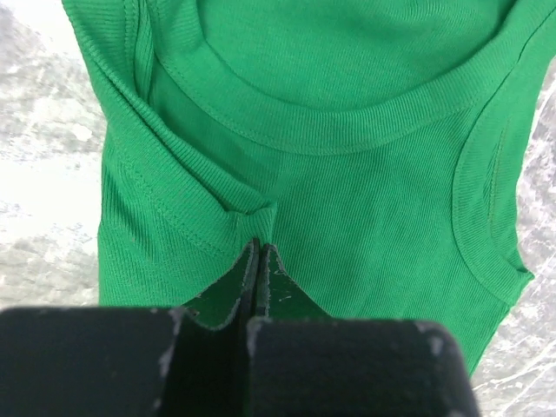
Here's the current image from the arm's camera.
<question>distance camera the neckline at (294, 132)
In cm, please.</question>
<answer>around 17.7 centimetres</answer>
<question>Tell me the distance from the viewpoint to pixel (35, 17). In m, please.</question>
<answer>around 0.142 metres</answer>
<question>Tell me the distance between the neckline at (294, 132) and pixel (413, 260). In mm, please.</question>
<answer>around 117 millimetres</answer>
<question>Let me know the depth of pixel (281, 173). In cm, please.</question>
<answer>around 18.4 centimetres</answer>
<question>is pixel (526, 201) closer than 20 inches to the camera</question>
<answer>yes</answer>
